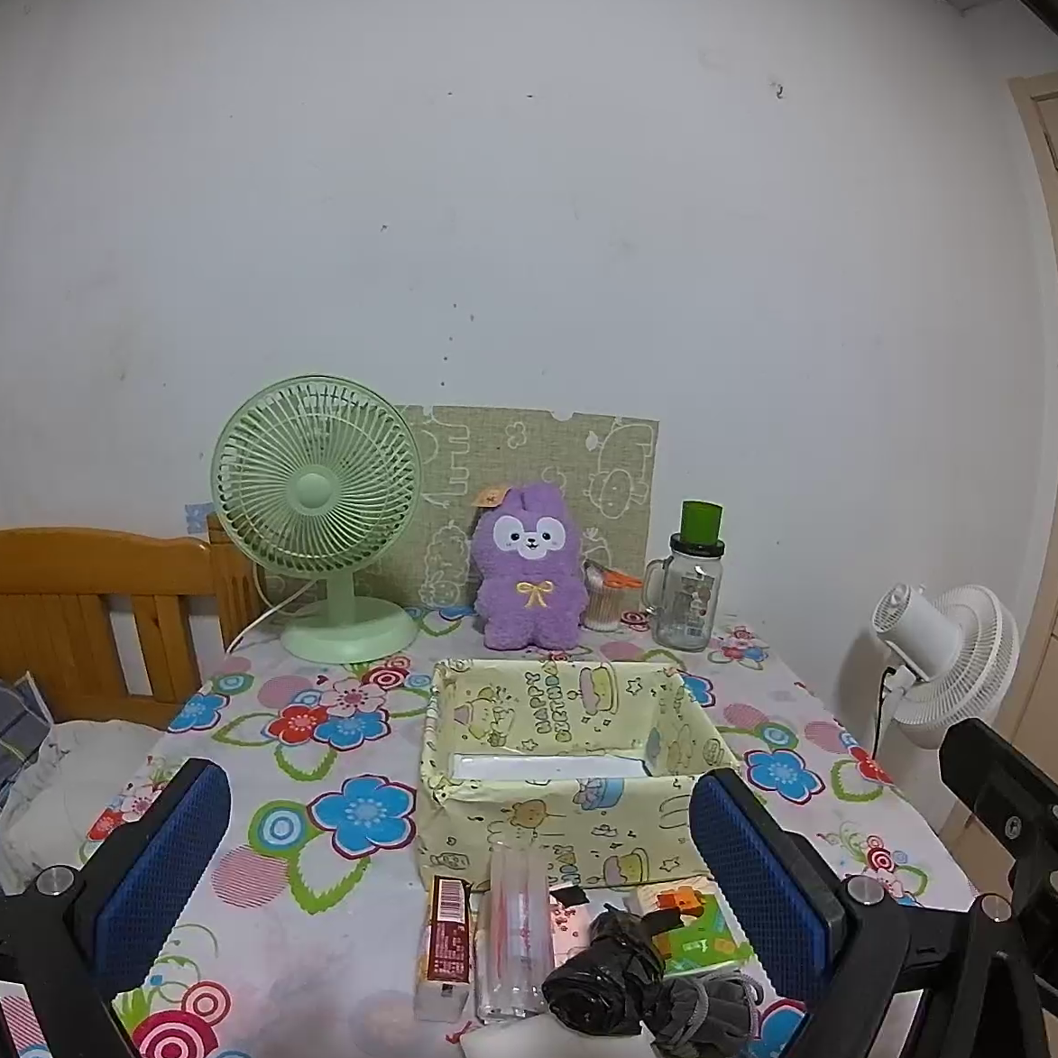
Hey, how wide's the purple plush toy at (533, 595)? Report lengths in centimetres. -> 12.5
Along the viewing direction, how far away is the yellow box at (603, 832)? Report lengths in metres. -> 0.303
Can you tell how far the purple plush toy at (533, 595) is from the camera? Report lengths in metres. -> 0.658
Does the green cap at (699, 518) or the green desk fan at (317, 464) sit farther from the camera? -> green cap
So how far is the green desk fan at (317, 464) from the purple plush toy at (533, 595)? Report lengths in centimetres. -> 29.5
